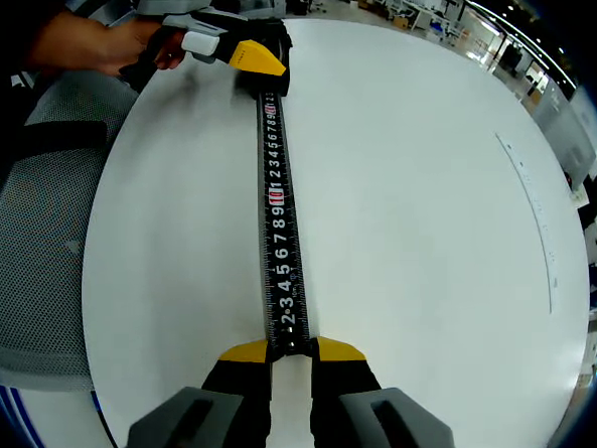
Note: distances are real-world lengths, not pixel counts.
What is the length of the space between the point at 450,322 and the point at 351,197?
136 mm

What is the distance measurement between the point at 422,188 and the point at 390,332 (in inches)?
4.97

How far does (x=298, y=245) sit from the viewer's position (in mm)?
128

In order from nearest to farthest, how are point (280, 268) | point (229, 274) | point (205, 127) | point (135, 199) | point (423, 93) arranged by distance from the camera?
point (280, 268) → point (229, 274) → point (135, 199) → point (205, 127) → point (423, 93)

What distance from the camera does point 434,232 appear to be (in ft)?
0.511

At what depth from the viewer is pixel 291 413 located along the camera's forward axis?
0.359 feet

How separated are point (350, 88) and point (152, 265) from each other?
28.1 centimetres

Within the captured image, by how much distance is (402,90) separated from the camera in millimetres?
222

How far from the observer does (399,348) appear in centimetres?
12.6

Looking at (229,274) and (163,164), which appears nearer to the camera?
(229,274)

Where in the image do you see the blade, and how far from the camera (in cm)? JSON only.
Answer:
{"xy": [278, 199], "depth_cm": 13.7}

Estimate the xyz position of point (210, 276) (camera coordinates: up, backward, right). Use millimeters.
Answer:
(-38, -144, -64)

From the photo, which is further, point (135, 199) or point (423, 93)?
point (423, 93)

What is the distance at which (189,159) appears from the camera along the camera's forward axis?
0.179 metres

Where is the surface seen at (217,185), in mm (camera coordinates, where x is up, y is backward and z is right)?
(33, -169, -68)

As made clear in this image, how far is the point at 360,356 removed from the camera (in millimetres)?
79

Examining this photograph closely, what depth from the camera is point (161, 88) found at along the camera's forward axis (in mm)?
237

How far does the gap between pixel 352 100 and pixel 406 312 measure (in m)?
0.219
